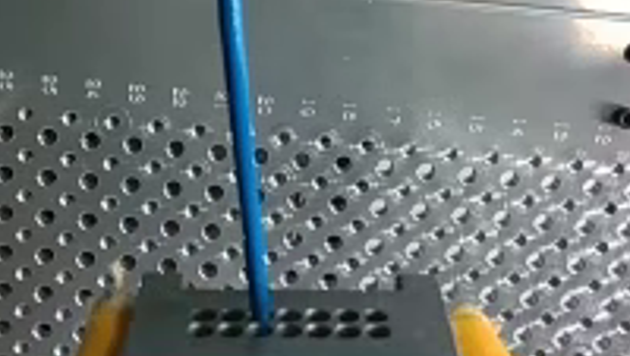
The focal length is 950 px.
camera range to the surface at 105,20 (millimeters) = 427
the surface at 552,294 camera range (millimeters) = 474
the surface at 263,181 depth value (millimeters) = 452
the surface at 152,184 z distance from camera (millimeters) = 449
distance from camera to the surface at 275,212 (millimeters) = 457
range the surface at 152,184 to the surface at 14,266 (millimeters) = 81
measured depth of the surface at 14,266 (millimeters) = 457
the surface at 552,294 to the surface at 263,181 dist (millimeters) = 155
